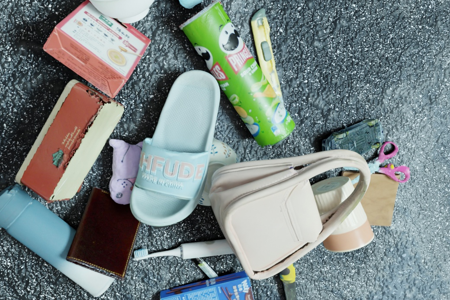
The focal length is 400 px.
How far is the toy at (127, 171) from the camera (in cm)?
63.1
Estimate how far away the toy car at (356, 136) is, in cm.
69.7
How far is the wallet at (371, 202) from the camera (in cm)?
73.1
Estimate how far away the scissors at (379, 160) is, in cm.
70.9
